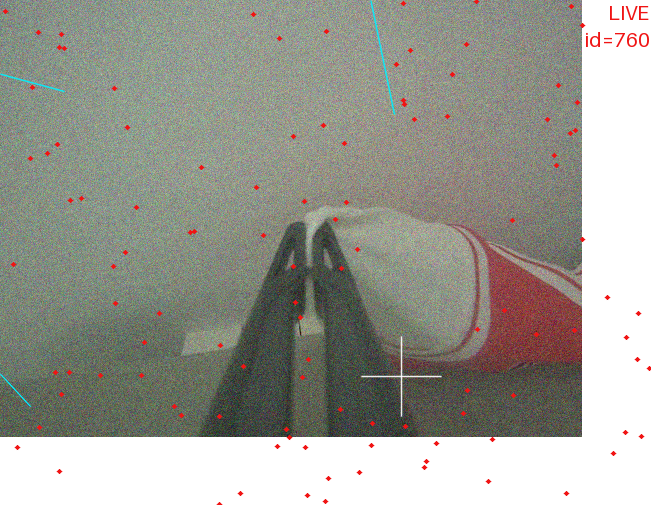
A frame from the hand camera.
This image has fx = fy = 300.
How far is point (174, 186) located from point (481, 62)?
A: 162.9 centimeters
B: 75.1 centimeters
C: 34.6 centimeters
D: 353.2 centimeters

C

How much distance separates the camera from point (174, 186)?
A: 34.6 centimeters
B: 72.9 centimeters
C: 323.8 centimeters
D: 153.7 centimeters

A

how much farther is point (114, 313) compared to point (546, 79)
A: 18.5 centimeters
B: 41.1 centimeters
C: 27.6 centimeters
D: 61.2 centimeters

A

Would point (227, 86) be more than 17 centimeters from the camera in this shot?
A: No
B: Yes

B

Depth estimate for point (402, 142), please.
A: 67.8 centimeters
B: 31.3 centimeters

B

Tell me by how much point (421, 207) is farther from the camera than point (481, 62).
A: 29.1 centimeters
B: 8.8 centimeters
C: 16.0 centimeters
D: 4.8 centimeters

B

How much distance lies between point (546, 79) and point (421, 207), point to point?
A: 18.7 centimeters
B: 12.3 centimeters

A

